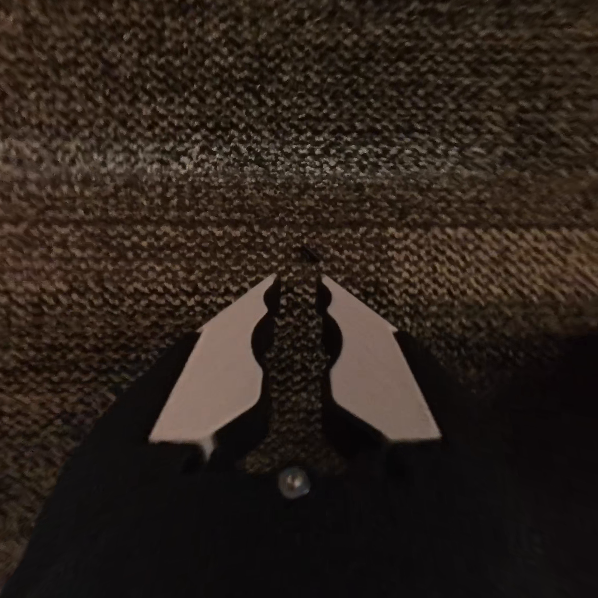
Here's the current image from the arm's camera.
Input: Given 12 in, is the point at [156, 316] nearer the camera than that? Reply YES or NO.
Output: YES
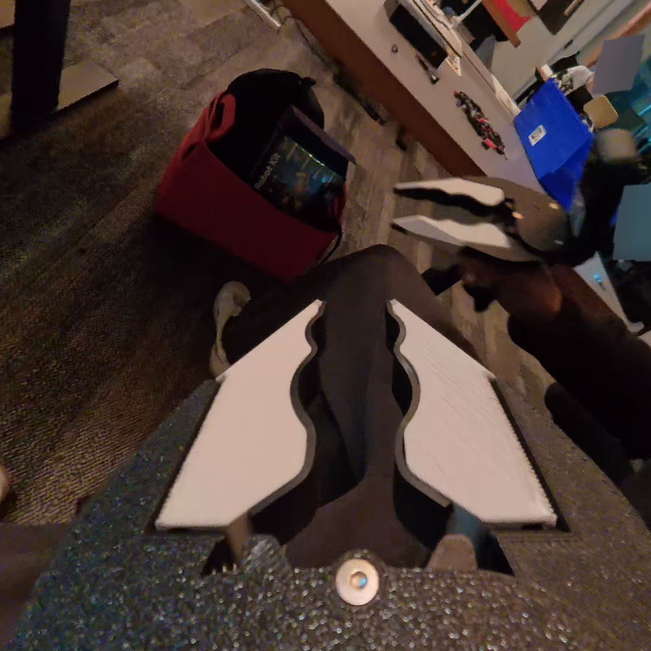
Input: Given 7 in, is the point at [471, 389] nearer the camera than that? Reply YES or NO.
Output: YES
